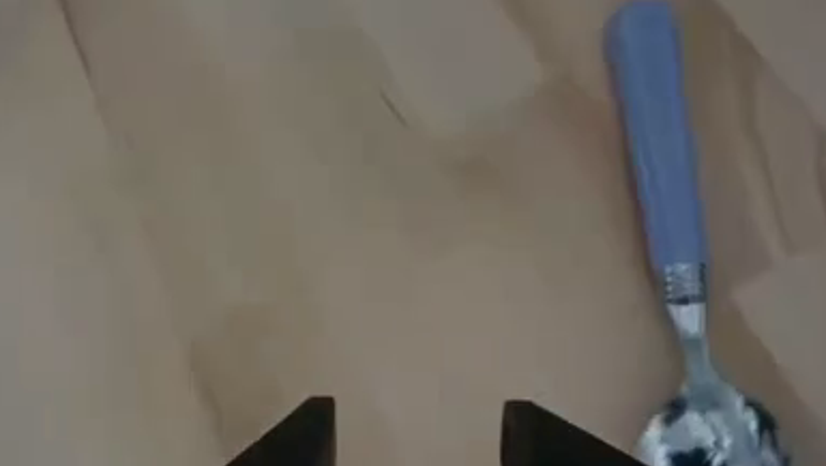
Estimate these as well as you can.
- the iridescent spoon offset left or right of the fingertips: 7 centimeters right
- the lavender handle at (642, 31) vert. offset from the gripper's centerline, wrist cam: 7 centimeters up
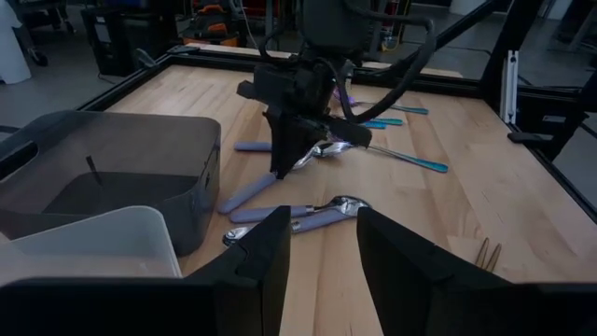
- the handle at (243, 195) offset left or right of the fingertips: 8 centimeters left
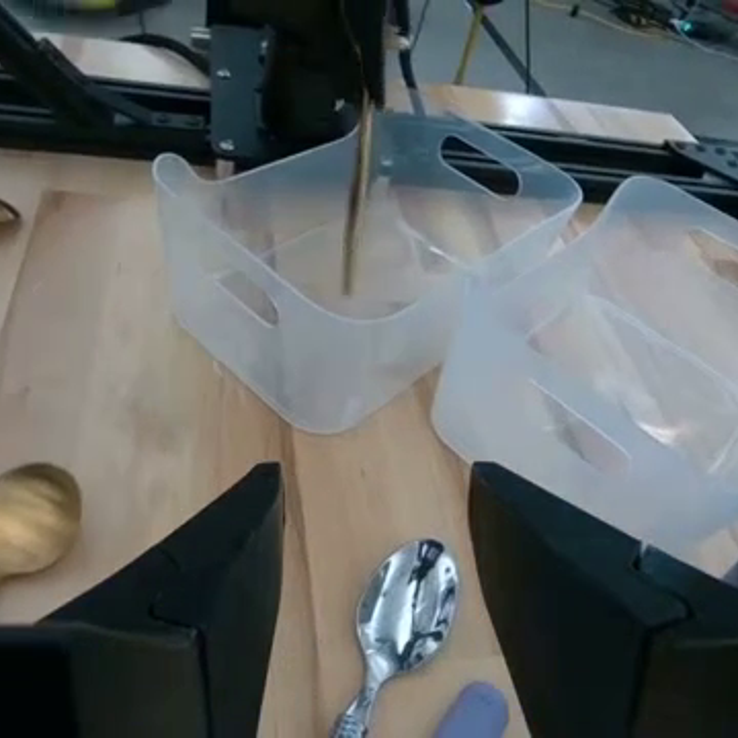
- the silver spoon at (406, 601) offset left or right of the fingertips: 2 centimeters right
